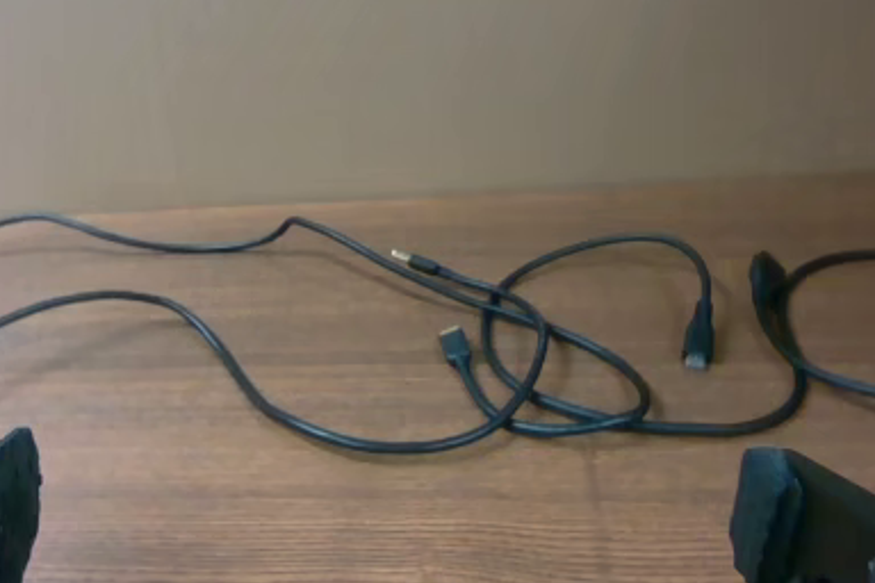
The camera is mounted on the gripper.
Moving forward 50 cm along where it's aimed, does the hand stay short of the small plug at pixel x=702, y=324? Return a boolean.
false

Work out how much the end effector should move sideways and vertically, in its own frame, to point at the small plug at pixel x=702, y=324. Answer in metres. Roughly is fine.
0.17 right, 0.16 down

